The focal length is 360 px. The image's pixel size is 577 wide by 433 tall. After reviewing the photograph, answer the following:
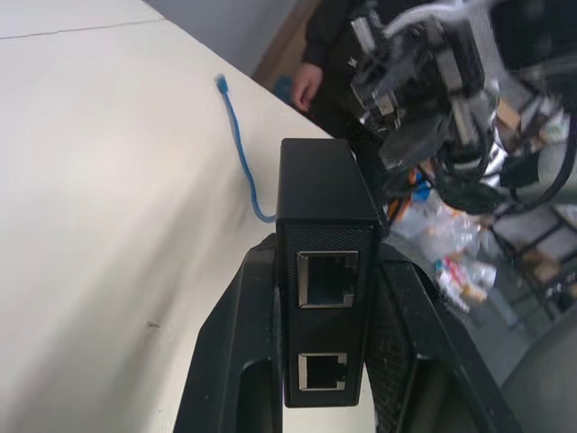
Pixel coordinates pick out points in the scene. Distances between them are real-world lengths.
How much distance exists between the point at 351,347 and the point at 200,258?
21.2 centimetres

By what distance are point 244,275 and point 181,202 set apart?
245 mm

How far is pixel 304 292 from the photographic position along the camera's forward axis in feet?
0.243

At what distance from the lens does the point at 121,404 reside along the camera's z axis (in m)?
0.177

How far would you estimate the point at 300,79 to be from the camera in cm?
85.5

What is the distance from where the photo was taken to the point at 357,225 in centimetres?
6.8

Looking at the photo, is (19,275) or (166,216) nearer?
(19,275)

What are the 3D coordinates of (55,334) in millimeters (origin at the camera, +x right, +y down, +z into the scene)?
(-119, 59, 179)

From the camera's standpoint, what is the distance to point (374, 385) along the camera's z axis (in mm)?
77

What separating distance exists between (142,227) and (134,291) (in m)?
0.055

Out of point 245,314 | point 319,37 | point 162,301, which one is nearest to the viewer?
point 245,314

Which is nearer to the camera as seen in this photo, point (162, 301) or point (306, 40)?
point (162, 301)

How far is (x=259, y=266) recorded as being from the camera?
0.080m

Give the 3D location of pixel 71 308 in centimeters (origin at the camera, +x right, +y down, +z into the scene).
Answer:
(-11.8, 4.9, 19.2)

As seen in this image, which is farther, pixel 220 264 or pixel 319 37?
pixel 319 37

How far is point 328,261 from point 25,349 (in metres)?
0.172

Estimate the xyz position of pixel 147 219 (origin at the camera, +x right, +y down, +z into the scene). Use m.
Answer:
(-0.106, 0.001, 0.267)

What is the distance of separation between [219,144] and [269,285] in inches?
14.39

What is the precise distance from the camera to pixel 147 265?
0.788 ft

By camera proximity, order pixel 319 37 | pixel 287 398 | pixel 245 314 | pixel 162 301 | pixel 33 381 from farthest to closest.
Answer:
pixel 319 37 > pixel 162 301 > pixel 33 381 > pixel 287 398 > pixel 245 314

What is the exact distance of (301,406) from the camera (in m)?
0.089

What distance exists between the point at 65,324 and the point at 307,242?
0.175 m

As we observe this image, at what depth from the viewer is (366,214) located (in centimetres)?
7.0
